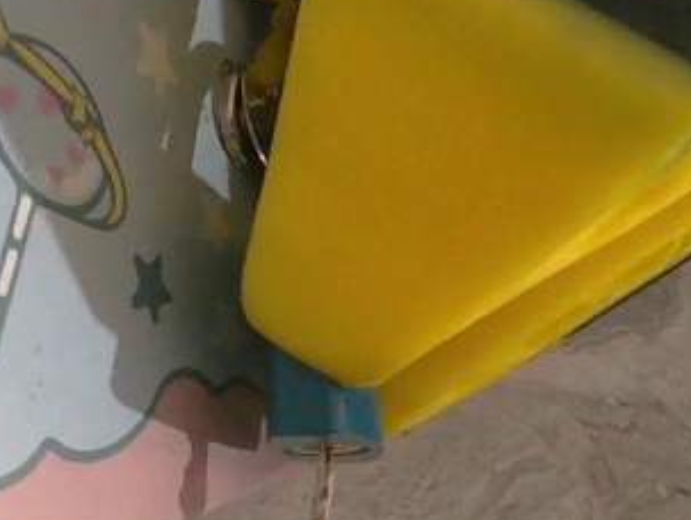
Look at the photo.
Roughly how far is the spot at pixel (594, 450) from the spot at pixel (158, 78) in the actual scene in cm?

Around 29.5 cm, point to point.

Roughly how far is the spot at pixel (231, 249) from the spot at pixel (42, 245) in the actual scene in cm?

Around 2.4 cm, point to point.

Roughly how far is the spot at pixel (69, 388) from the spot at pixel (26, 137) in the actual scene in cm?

Around 2.1 cm, point to point.

